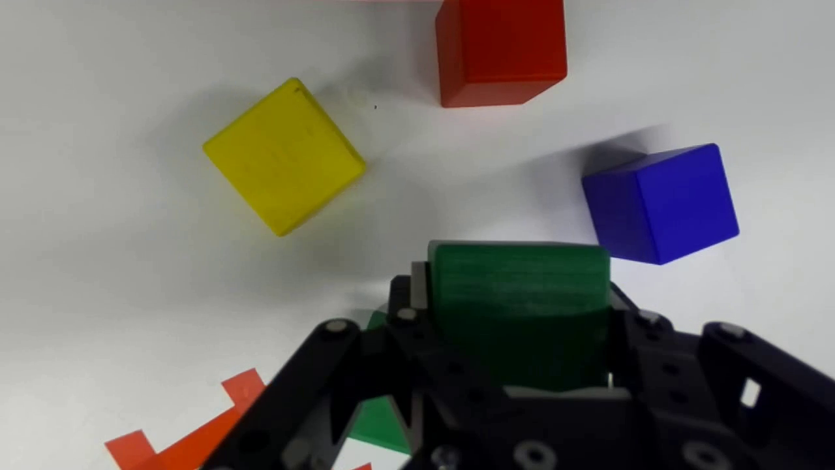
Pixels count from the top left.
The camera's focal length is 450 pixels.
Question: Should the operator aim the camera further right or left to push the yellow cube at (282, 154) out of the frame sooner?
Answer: right

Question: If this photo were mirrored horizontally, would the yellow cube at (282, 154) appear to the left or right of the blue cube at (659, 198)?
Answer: right

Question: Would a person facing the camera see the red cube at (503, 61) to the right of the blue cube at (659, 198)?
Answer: yes

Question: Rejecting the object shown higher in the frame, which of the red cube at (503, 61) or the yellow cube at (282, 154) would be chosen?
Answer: the yellow cube

